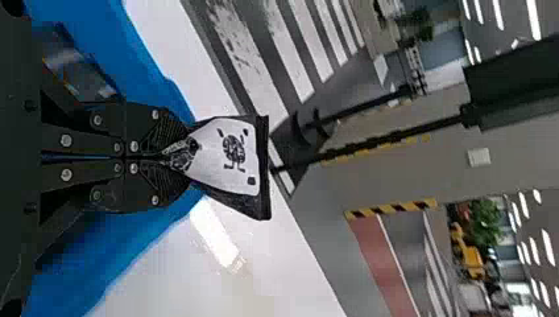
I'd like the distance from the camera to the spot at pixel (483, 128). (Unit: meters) 1.38 metres
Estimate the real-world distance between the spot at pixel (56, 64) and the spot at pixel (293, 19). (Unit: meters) 2.93 metres
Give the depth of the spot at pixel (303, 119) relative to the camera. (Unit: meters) 2.51 metres
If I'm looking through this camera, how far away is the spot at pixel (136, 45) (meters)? 0.27 metres
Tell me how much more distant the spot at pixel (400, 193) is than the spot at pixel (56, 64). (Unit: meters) 2.14 metres
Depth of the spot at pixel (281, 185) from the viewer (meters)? 1.94 metres
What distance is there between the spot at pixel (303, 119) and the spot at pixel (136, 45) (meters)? 2.28 metres
